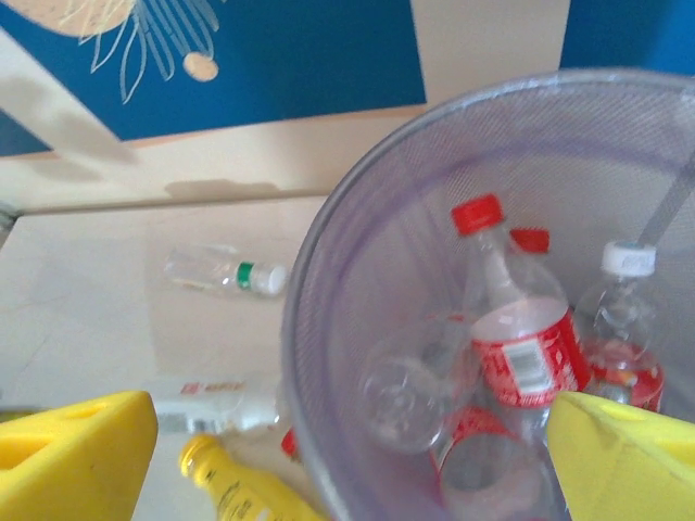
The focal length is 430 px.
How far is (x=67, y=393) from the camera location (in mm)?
572

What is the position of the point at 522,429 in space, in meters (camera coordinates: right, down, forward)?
(0.111, 0.105, 0.264)

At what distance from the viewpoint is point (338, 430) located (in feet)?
0.668

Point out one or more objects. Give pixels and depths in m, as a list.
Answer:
- bin (315,250): 0.223 m

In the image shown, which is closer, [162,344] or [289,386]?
[289,386]

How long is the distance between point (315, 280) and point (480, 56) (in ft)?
0.975

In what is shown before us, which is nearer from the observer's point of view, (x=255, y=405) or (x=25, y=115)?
(x=255, y=405)

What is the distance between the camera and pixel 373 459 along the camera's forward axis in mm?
219

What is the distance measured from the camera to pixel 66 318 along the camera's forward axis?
25.02 inches

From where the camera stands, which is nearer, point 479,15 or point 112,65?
point 479,15

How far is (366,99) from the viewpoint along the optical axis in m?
0.456

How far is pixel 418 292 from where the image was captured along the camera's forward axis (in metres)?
0.324

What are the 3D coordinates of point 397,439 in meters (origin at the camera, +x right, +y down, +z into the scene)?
(0.029, 0.099, 0.237)

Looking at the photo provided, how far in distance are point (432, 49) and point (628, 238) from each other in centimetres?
23.7

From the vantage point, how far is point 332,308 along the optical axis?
0.773ft

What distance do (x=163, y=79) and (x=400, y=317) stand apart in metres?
0.379

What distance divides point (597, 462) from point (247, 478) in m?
0.390

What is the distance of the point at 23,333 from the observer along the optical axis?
25.48 inches
